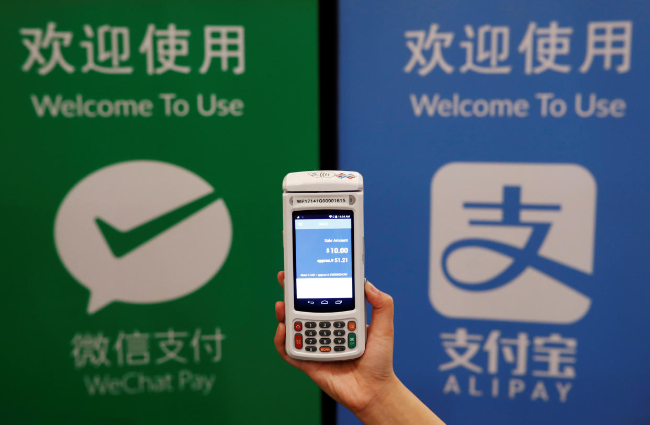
is the alipay logo @ (512, 241) thinner than 30cm across
(Y/N)
Y.

what is distance of the payment terminal to the camera
80.6cm.

How far from the camera would you say the alipay logo @ (512, 241) is?
100.8cm.

What's the camera's distance to the checkmark icon @ (149, 227)?
102.8cm.

